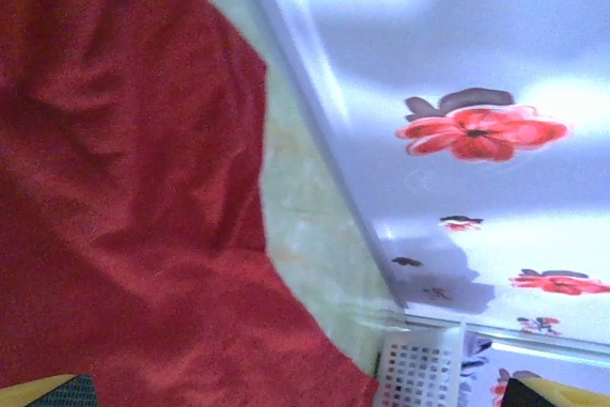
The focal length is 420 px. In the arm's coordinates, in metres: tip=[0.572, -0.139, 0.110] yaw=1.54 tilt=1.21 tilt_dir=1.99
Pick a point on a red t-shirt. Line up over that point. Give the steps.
Red t-shirt: pixel (110, 252)
Spot straight below the gripper: (45, 324)
Offset right in the image ≈ 0.024 m
Offset up in the image ≈ 0.020 m
Image right, in the arm's axes = (cos(yaw), sin(yaw)) = (cos(1.54), sin(1.54)) = (0.031, 1.000)
Image up, in the arm's axes = (-sin(yaw), cos(yaw)) = (-1.000, 0.031)
Move = offset right * image right + offset up * image up = 0.024 * (0.031, 1.000) + 0.020 * (-1.000, 0.031) = (-0.019, 0.025) m
Goal = tip + move = (0.572, -0.139) + (-0.019, 0.025) = (0.553, -0.114) m
Distance to move = sqrt((-0.019)^2 + 0.025^2) = 0.031 m
Lined up before moving (within 0.02 m)? 0.031 >= 0.02, so no
